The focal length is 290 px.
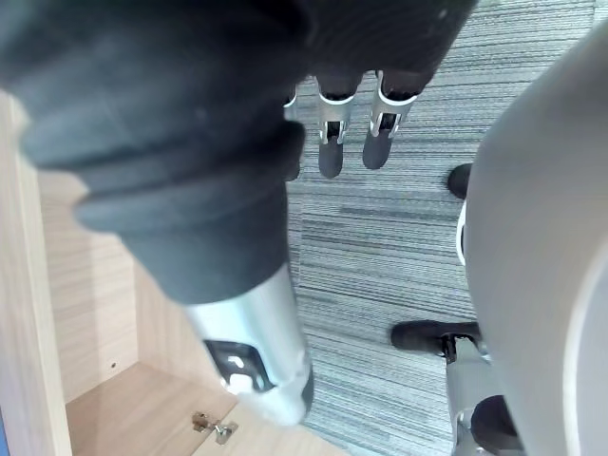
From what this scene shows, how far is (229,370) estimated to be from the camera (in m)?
0.06

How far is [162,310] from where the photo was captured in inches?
30.76

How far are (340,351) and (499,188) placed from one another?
2.205 feet

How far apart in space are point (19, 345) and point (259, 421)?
0.52 m

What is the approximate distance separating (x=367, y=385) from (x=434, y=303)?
0.838ft

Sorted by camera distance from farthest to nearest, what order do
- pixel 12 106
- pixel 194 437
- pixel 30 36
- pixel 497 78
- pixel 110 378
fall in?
1. pixel 110 378
2. pixel 194 437
3. pixel 497 78
4. pixel 12 106
5. pixel 30 36

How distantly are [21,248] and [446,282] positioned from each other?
65.5 cm

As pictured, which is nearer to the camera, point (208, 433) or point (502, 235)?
point (502, 235)

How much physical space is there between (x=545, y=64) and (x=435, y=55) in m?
0.59

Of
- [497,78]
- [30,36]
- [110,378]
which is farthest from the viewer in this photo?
[110,378]

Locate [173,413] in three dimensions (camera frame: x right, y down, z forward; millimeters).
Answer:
(-286, 408, 671)

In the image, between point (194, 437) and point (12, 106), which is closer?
point (12, 106)

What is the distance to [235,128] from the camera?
0.140 feet

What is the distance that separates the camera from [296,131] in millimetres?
52

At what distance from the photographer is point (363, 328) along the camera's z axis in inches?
25.92

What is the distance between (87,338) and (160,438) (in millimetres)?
302

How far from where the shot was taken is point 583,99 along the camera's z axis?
2.38 inches

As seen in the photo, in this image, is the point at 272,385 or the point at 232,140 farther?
the point at 272,385

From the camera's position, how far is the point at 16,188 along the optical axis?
11.49 inches

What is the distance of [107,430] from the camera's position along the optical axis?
1.999 feet

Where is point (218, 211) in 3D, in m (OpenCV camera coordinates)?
(-0.012, -0.004, 0.045)

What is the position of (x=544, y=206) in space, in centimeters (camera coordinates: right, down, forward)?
(5.4, -0.7, 6.2)

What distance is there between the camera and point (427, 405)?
0.63m
